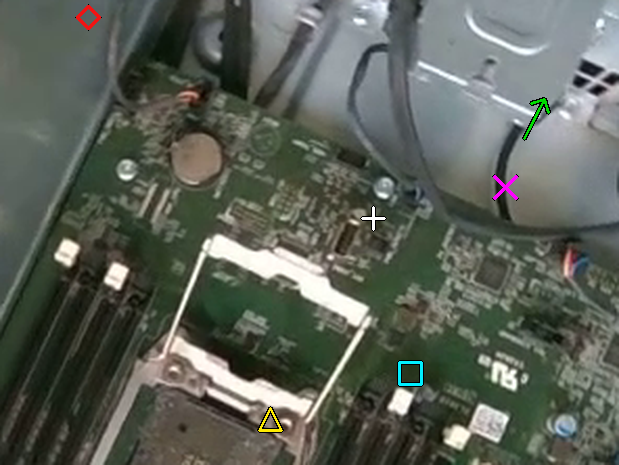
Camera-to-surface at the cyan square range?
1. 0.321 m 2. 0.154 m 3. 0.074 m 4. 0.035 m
1.
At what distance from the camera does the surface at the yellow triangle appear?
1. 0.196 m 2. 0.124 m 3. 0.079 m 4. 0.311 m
4.
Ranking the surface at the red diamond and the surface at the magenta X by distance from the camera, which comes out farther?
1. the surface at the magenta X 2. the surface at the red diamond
1.
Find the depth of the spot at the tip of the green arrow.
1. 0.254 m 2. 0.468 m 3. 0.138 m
1.
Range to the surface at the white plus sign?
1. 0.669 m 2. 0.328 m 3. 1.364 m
2.
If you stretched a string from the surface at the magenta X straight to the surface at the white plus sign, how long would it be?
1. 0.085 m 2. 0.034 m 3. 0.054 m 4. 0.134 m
3.
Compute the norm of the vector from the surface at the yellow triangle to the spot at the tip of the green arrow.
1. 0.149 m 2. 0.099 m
1.
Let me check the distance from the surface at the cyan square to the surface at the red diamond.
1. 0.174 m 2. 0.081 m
1.
